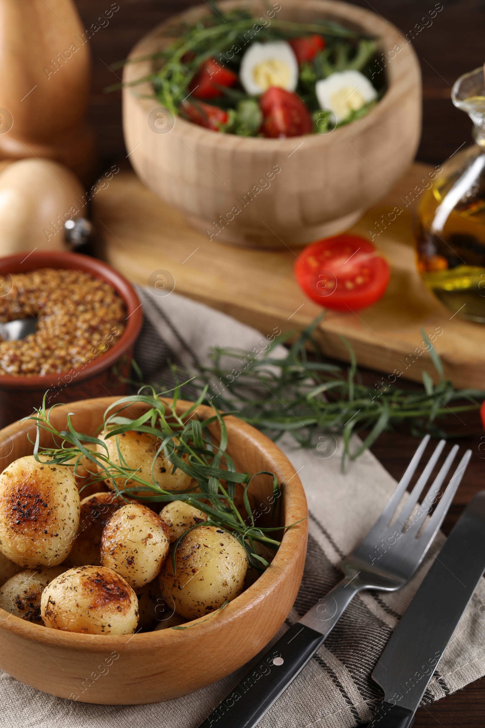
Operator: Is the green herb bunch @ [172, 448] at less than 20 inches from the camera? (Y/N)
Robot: Y
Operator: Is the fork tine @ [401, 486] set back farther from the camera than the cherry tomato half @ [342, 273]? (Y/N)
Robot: N
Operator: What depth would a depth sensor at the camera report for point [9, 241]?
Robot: The camera is 22.1 inches from point [9, 241].
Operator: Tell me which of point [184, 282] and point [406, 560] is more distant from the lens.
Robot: I think point [184, 282].
